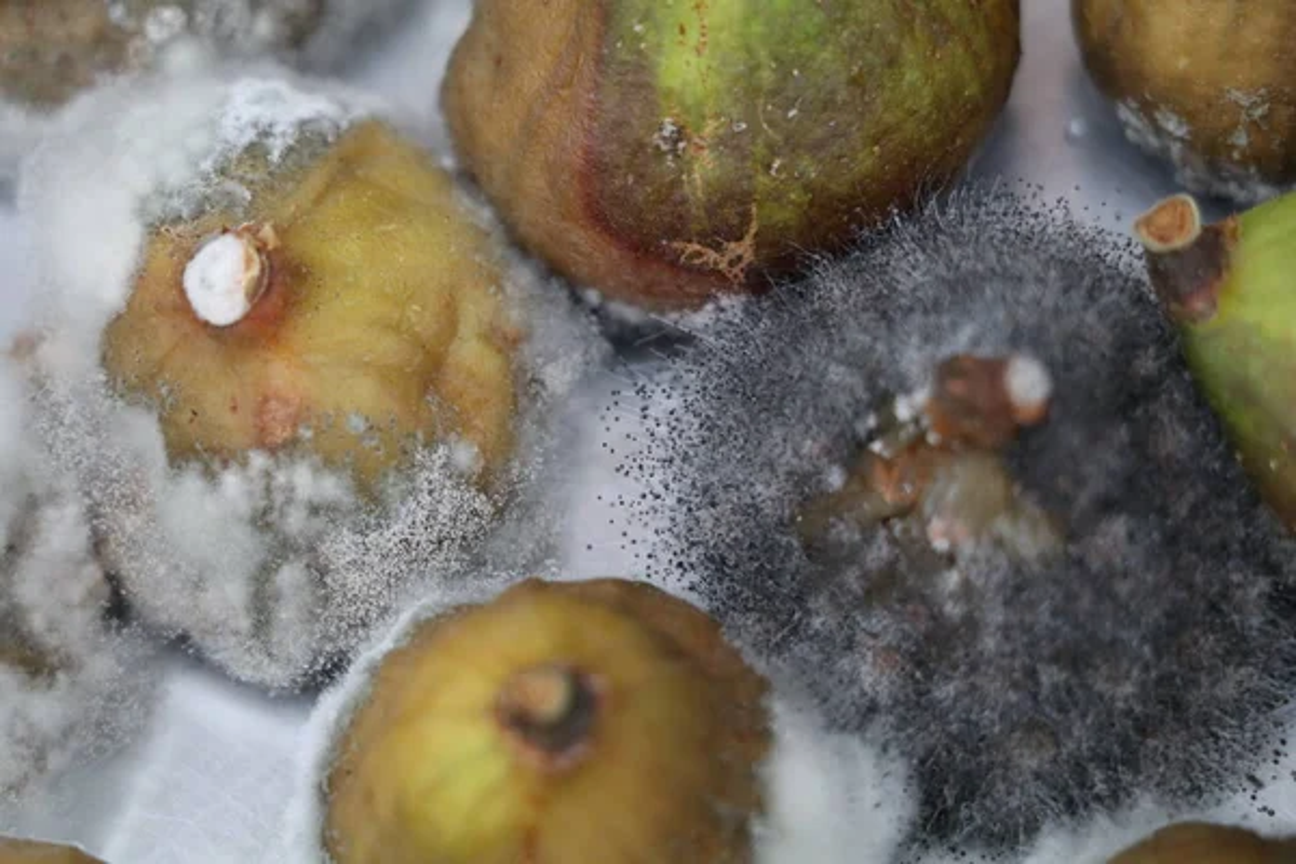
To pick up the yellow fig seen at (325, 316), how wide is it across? 1.4 inches
